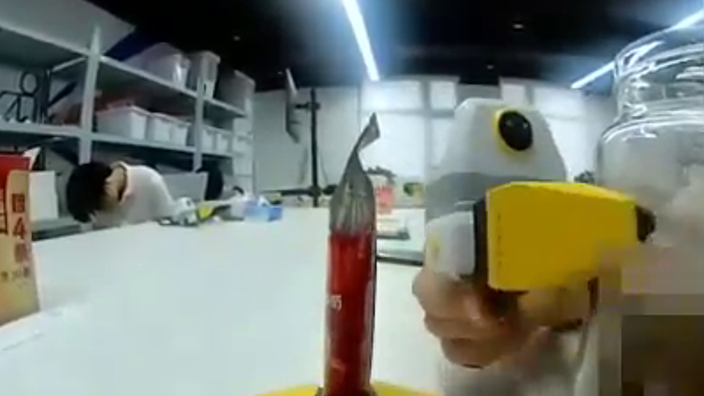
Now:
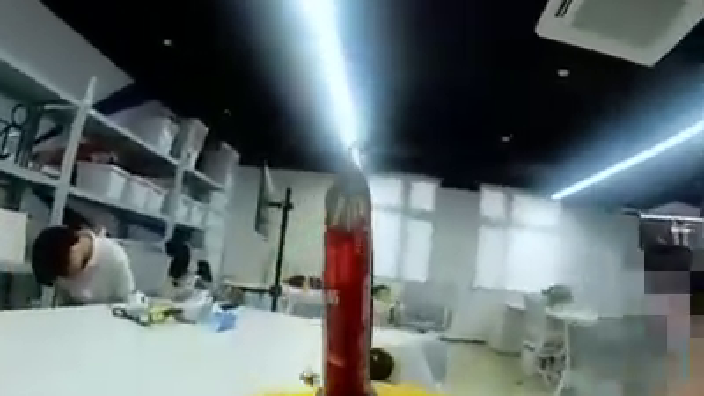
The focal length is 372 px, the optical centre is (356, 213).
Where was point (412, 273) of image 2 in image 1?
[441, 170]
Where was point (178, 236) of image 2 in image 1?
[207, 165]
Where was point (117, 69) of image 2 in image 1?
[118, 20]
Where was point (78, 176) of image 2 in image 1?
[98, 125]
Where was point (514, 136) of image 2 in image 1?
[528, 23]
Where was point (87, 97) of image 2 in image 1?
[94, 46]
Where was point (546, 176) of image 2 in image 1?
[564, 65]
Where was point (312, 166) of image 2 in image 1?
[330, 77]
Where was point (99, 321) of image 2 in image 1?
[146, 230]
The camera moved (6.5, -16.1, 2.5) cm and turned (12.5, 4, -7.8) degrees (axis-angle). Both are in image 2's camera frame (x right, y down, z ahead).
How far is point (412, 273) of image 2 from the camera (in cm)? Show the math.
Same point in image 1: (441, 170)
Lens distortion: small
With the camera's turn undone = (441, 170) rotated by (-12.5, -4, 7.8) degrees = (414, 261)
Disparity in y = 261 − 273 = -12 px
Pixels from centre = 261 − 213 = 48 px
Depth = (focal length × move down − pixels from centre × move ahead) / disparity = (372 × (-16.1) − 48 × 2.5) / (-12) = (-5989.2 − 120) / (-12) = -6109.2 / (-12) = 509.1 cm
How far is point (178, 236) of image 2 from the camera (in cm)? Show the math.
Same point in image 1: (207, 165)
Lens distortion: too large to triangulate
Depth by eye ≈ 368.4 cm
